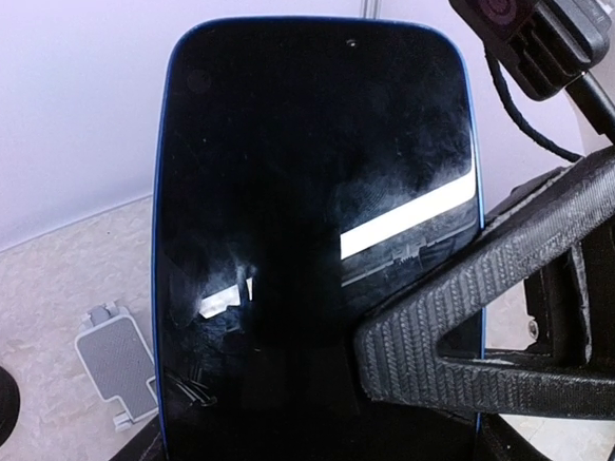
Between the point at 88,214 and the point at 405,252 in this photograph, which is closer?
the point at 405,252

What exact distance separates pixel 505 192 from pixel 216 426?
24.36 inches

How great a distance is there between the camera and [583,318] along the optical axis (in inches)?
2.65

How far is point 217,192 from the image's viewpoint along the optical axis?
0.239 ft

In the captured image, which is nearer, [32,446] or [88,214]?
[32,446]

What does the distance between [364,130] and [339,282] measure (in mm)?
31

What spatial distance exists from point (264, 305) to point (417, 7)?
69.5cm

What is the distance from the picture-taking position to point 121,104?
19.85 inches

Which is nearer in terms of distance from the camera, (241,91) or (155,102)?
(241,91)

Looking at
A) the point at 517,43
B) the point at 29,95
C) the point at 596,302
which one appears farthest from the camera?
the point at 29,95

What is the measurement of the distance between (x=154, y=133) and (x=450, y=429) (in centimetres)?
60.7

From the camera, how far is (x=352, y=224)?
0.073 metres

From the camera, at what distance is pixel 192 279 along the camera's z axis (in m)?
0.071

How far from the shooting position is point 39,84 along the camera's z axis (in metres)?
0.406

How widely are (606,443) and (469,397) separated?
0.418 m

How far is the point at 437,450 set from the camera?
66 millimetres

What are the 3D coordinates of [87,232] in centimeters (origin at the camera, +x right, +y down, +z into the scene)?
(-33.8, 0.3, 50.4)

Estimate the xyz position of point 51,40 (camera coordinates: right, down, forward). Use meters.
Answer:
(-0.355, -0.261, 0.383)

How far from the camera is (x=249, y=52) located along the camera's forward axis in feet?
0.245

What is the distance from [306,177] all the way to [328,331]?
3.1 cm

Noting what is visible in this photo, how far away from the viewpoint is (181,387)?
6.9 cm

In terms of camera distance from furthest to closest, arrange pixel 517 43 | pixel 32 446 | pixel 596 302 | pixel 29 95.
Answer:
pixel 29 95, pixel 32 446, pixel 517 43, pixel 596 302

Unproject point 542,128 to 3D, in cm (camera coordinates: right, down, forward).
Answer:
(35.7, -15.7, 47.6)
